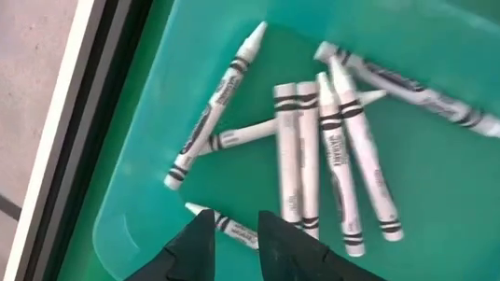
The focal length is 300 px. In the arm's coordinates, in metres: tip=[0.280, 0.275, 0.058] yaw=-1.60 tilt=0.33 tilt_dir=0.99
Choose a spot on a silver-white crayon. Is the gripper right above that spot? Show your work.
Silver-white crayon: pixel (247, 51)
Where the gripper would land: (257, 188)
Offset right in the image ≈ -0.005 m
Offset up in the image ≈ 0.068 m
Image right, in the arm's axes = (cos(yaw), sin(yaw)) = (cos(-1.60), sin(-1.60)) = (-0.029, -1.000)
Image up, in the arm's axes = (-sin(yaw), cos(yaw)) = (1.000, -0.029)
Move = offset right × image right + offset up × image up = -0.005 × (-0.029, -1.000) + 0.068 × (1.000, -0.029) = (0.068, 0.003) m
Target = tip + move = (0.280, 0.275) + (0.068, 0.003) = (0.348, 0.278) m
Distance to move = √(0.068² + 0.003²) = 0.068 m
Lined up (within 0.02 m)? 0.068 ≥ 0.02, so no
